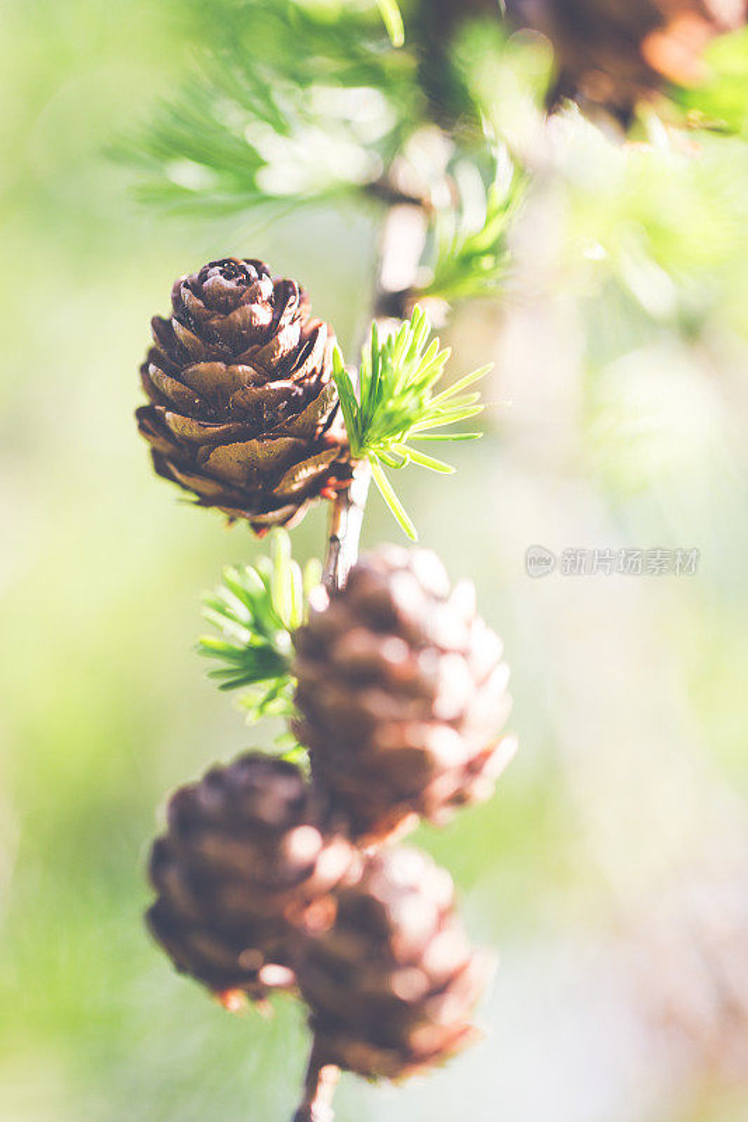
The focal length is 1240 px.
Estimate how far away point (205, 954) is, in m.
0.136
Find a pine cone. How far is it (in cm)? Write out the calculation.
Position in the image: (402, 696)
Endpoints: (393, 547), (407, 828)
Size in pixels = sqrt((407 - 393)^2 + (828 - 547)^2) = 281 px
Physical size: about 3.1 cm
Depth = focal length * physical size / size in pixels = 1240 * 3.1 / 281 = 13.7 cm
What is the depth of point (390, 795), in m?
0.135
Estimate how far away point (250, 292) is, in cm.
15.5
